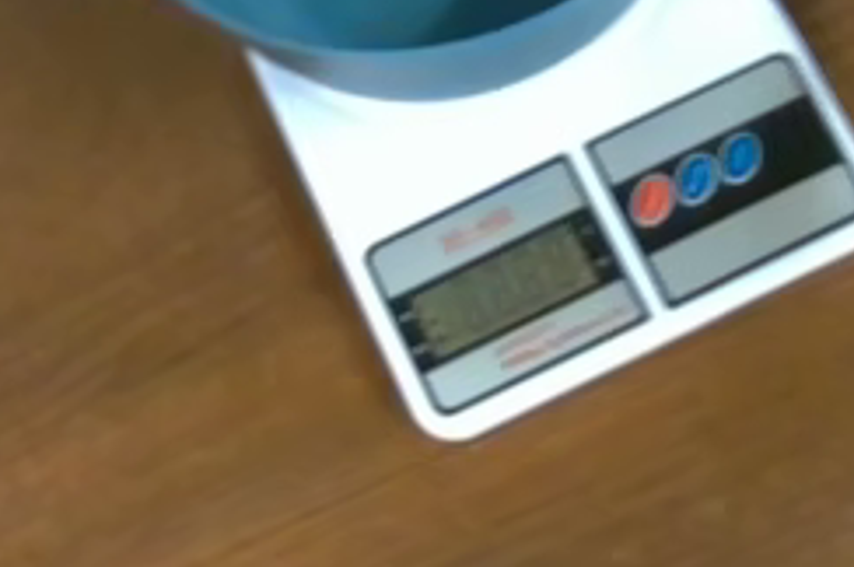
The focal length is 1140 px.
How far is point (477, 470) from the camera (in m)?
0.338
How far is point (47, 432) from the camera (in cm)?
35.4
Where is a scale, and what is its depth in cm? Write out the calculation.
Pixel: (575, 208)
Endpoints: (339, 256), (804, 45)
Size in pixels = √((804 − 339)² + (256 − 45)²) = 511 px
Real size ≈ 15.4 cm
Depth = focal length × real size / size in pixels = 1140 × 15.4 / 511 = 34.4 cm
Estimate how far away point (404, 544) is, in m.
0.334
